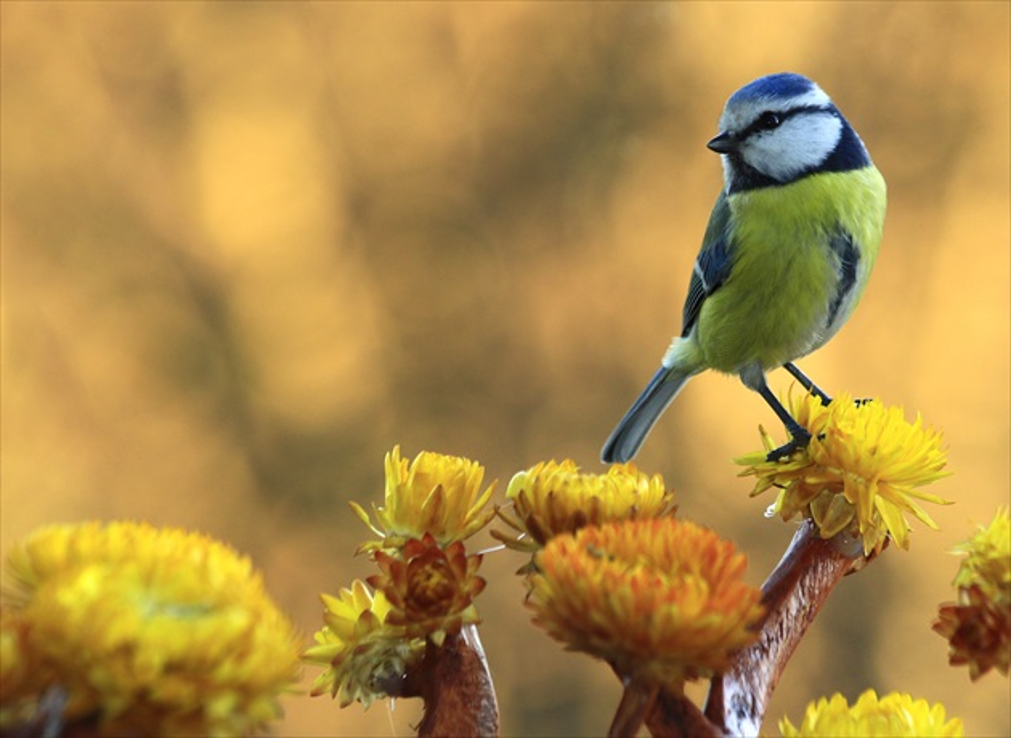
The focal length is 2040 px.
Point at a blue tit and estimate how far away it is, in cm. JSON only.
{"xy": [771, 251], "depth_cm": 46.8}
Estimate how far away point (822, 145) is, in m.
0.463
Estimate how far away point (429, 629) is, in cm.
30.3
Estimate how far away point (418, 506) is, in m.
0.312
